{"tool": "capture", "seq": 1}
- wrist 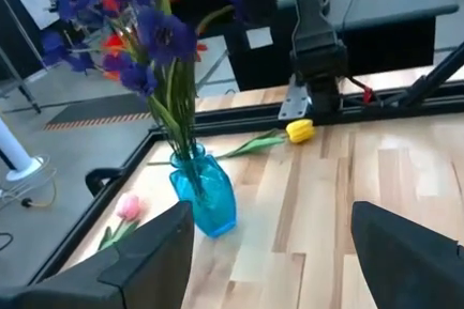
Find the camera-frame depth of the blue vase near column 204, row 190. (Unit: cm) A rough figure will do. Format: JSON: {"estimate_cm": 44}
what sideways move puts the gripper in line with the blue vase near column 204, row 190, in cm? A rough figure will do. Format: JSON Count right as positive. {"right_cm": -6}
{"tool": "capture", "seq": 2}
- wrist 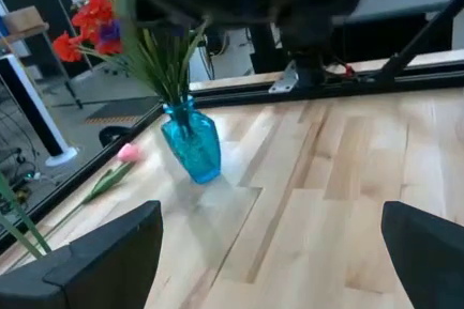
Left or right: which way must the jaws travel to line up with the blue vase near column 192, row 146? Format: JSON {"estimate": "left"}
